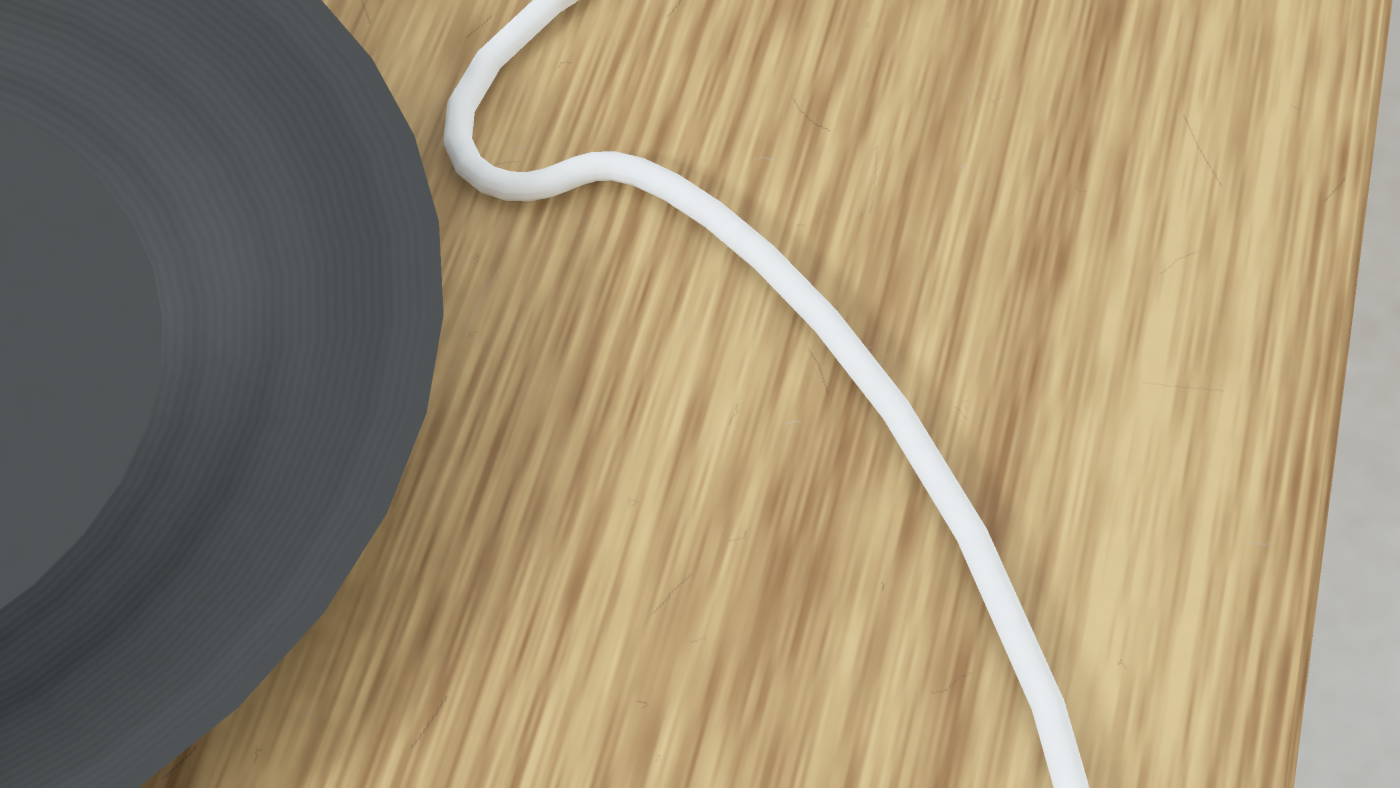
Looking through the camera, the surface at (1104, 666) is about 46.2 centimetres away.
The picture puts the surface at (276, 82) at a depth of 51.9 centimetres.
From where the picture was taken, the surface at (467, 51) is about 54.7 centimetres away.
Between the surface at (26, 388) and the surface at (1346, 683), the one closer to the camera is the surface at (26, 388).
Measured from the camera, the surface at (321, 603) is 44.3 centimetres away.
